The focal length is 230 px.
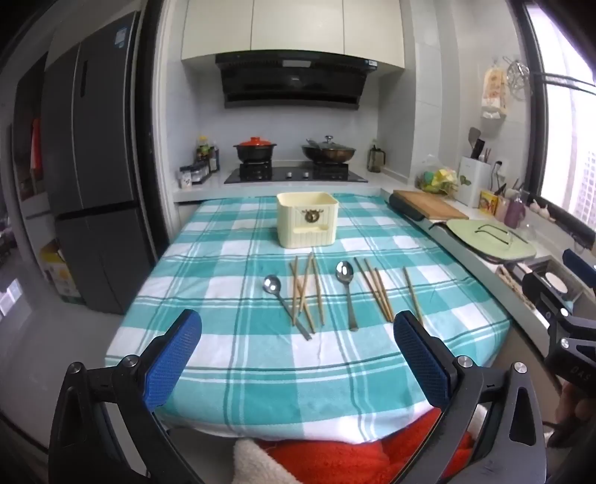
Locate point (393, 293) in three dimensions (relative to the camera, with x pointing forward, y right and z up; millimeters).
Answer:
(378, 173, -83)

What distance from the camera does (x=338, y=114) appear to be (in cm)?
128.4

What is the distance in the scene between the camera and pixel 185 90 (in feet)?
2.880

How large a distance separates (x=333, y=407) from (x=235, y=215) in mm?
563

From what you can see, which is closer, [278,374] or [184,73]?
[278,374]

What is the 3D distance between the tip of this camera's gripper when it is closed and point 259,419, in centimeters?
19.8

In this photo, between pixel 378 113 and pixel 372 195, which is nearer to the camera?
pixel 372 195

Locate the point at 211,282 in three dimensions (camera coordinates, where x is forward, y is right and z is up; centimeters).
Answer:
(42.8, -16.6, -7.0)

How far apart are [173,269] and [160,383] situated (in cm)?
45.5

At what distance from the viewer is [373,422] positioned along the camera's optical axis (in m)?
0.207

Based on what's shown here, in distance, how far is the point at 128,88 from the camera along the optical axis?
0.580 meters

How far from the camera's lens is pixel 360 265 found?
17.56 inches

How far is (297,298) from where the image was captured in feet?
1.259

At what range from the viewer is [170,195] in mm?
840

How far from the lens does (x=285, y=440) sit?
0.201m

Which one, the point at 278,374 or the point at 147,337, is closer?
the point at 278,374

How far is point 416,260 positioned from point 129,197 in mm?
1075

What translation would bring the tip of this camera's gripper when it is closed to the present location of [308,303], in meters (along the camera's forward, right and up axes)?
(0.245, 0.021, -0.060)

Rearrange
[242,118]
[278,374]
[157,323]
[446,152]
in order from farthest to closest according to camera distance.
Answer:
[242,118]
[446,152]
[157,323]
[278,374]

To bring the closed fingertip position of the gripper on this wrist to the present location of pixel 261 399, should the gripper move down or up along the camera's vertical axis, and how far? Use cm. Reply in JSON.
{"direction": "down", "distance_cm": 15.7}

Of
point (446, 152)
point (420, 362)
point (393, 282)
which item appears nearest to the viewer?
point (420, 362)

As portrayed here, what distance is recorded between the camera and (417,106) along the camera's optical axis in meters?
0.859

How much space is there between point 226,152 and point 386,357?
1.273 meters

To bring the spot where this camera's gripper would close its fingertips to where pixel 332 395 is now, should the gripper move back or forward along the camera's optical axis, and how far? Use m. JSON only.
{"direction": "forward", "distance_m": 0.112}

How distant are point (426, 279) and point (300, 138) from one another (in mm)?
1254

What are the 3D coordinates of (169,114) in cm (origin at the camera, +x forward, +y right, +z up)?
(76.0, -54.3, 57.0)

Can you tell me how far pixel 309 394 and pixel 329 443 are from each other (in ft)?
0.234
